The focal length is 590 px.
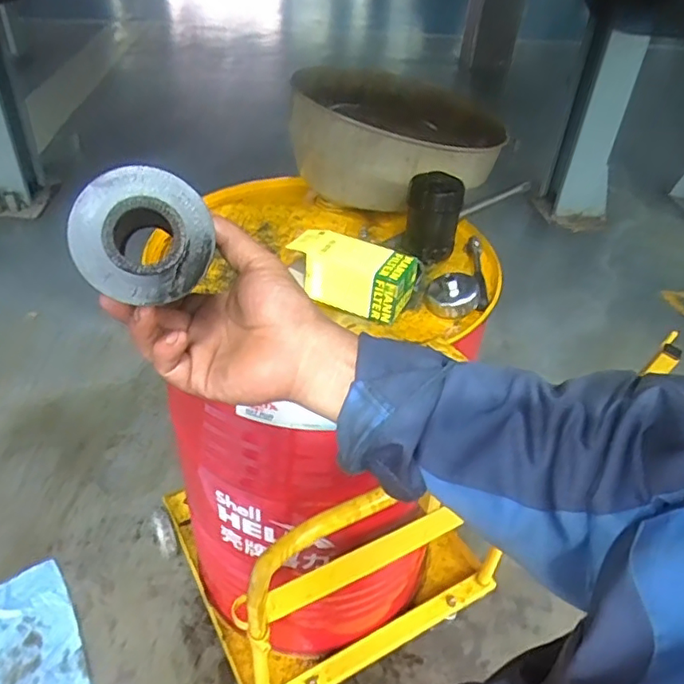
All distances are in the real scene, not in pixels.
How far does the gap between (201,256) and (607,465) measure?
0.885 ft

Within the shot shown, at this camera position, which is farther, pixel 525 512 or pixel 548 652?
pixel 548 652

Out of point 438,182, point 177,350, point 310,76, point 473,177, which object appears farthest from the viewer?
point 310,76

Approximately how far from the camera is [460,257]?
1001mm

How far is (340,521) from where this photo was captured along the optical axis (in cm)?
73.9

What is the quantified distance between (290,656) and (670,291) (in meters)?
2.195

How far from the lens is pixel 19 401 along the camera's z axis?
171.4 cm

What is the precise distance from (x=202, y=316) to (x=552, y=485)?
0.251 metres

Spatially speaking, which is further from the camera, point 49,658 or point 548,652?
point 49,658

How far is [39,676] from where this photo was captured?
1272mm

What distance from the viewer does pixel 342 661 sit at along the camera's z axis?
1220mm

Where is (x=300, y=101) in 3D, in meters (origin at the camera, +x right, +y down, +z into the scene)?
(-0.072, -0.416, 1.016)

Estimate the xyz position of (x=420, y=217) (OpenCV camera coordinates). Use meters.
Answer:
(0.128, -0.203, 0.953)

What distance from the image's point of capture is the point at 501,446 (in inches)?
14.34

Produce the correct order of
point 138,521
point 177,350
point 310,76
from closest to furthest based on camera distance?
1. point 177,350
2. point 310,76
3. point 138,521

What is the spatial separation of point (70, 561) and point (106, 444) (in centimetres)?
42.2

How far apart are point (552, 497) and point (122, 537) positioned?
4.551ft

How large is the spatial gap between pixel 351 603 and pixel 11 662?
76.8 centimetres

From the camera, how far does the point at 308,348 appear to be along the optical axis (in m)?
0.365

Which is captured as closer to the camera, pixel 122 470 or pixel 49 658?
pixel 49 658

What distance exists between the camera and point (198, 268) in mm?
310

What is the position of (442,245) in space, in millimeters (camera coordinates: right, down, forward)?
(169, -162, 991)

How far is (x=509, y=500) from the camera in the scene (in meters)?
0.371
